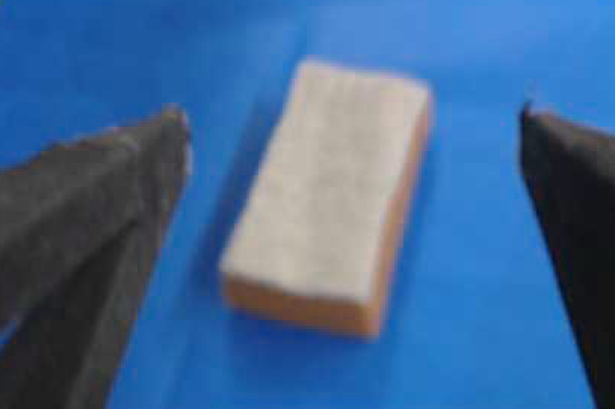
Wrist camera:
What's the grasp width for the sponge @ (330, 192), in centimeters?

5.9

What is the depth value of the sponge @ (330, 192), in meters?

0.339

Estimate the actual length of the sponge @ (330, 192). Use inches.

3.9

